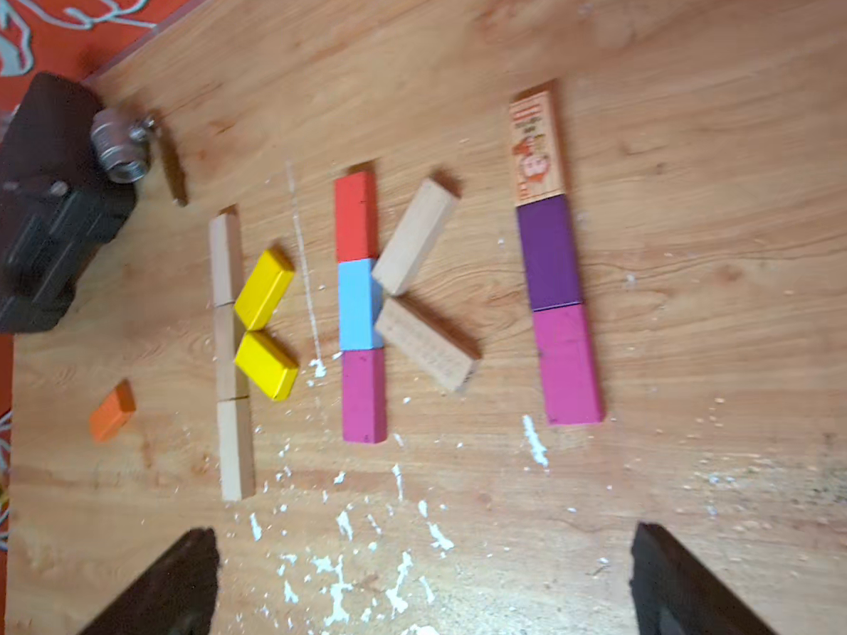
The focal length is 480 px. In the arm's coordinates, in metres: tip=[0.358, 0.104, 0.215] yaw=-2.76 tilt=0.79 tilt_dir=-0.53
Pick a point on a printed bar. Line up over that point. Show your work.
Printed bar: pixel (535, 146)
Where the gripper would land: (619, 423)
Error right in the image ~ -0.038 m
Error up in the image ~ 0.150 m
Image right, in the arm's axes = (cos(yaw), sin(yaw)) = (cos(-2.76), sin(-2.76)) = (-0.928, -0.372)
Image up, in the arm's axes = (-sin(yaw), cos(yaw)) = (0.372, -0.928)
Move = error right * image right + error up * image up = -0.038 * (-0.928, -0.372) + 0.150 * (0.372, -0.928) = (0.091, -0.125) m
Target = tip + move = (0.358, 0.104) + (0.091, -0.125) = (0.449, -0.021) m
Length of the move = sqrt(0.091**2 + (-0.125)**2) = 0.155 m
Already lined up (within 0.02 m)? 0.155 >= 0.02, so no
